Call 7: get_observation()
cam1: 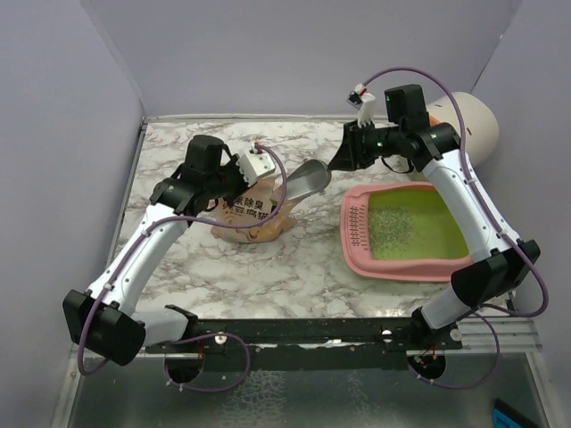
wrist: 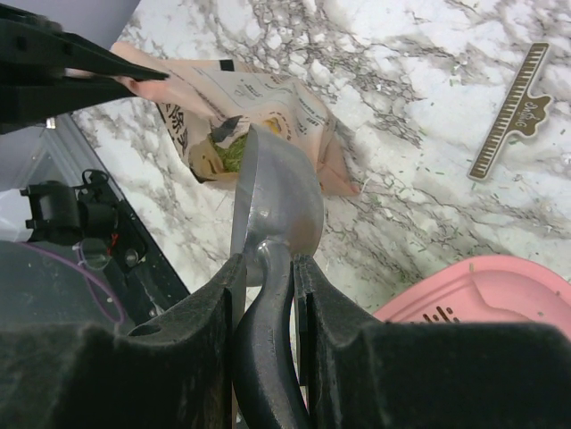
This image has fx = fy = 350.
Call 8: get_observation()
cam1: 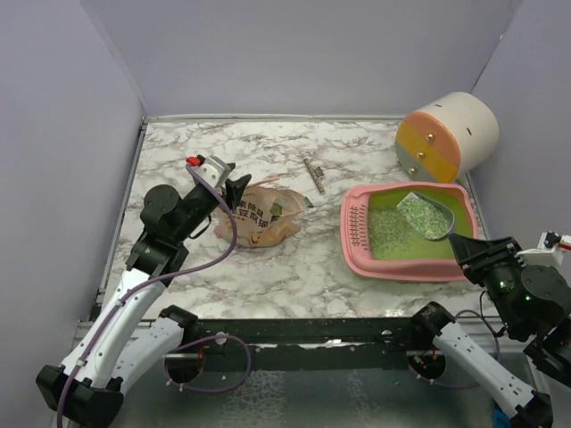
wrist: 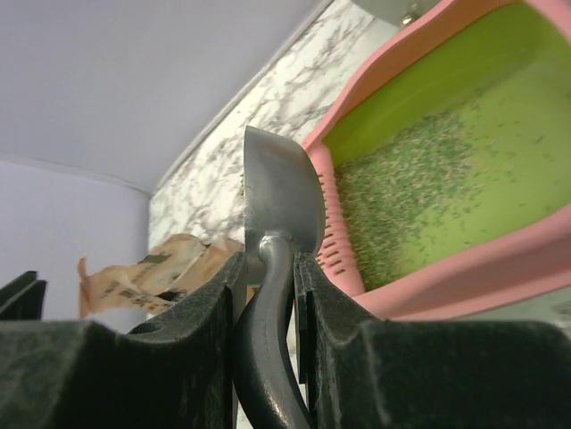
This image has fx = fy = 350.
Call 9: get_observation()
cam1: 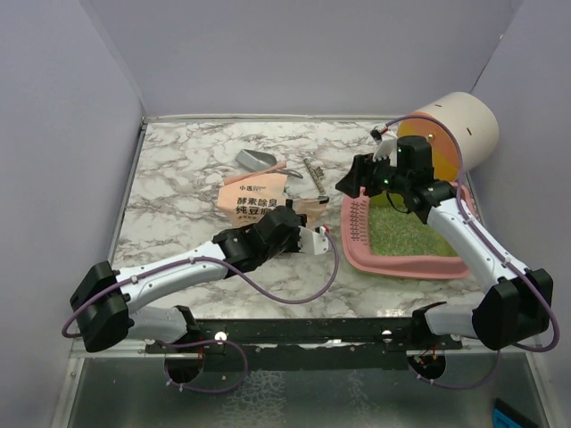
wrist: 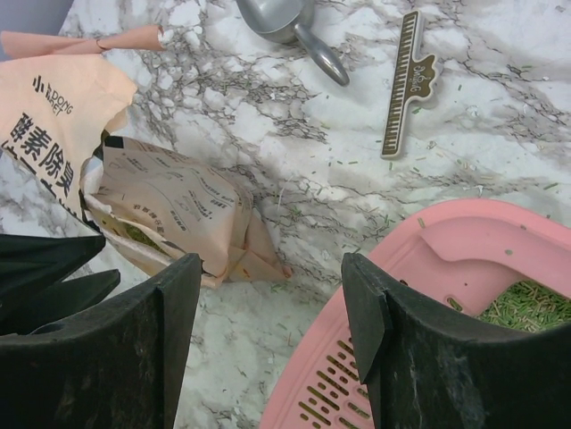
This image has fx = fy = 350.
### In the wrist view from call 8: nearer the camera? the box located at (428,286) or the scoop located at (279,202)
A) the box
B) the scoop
B)

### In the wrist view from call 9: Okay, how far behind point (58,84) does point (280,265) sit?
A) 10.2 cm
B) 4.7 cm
A)

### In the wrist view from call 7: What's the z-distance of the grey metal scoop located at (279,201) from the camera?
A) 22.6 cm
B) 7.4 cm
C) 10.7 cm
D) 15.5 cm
D)

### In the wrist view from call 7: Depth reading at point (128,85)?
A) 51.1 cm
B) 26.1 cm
B)

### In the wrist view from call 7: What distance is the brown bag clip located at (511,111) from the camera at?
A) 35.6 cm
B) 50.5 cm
A)

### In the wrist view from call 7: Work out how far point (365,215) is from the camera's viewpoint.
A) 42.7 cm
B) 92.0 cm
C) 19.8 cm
A)

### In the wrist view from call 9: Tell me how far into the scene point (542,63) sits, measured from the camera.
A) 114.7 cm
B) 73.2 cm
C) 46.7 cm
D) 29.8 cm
D)

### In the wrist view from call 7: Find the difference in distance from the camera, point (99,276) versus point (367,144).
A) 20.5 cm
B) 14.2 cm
A)

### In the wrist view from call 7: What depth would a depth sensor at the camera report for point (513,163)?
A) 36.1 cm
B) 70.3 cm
A)

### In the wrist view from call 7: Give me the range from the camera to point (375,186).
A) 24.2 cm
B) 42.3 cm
B)

